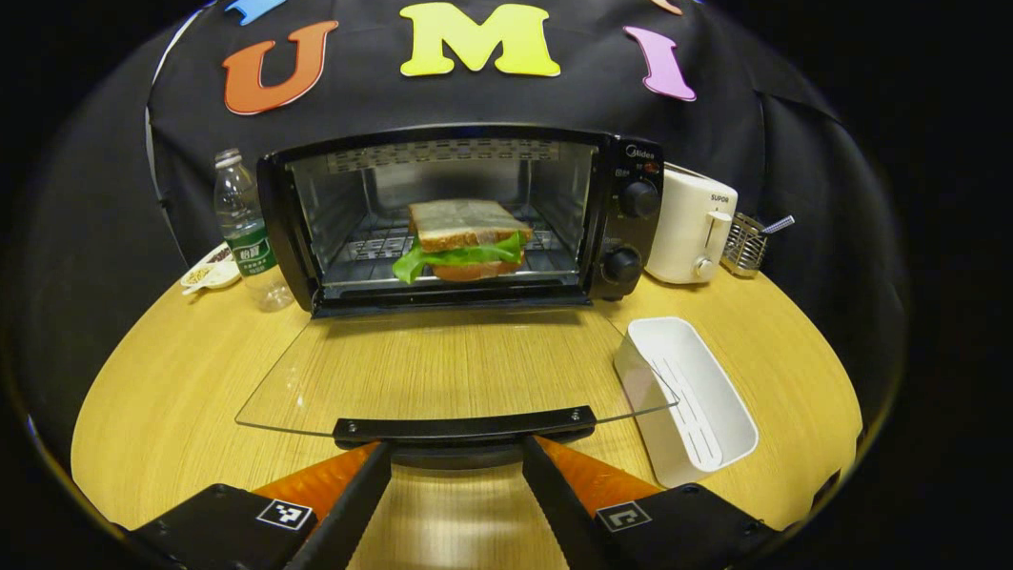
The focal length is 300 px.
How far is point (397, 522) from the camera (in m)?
0.14
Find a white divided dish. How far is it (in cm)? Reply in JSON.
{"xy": [698, 435], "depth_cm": 15.8}
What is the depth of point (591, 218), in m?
0.23
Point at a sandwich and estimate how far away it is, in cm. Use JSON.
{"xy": [470, 237], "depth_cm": 23.2}
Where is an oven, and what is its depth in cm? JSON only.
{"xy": [571, 180], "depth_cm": 24.1}
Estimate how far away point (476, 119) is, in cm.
47.7
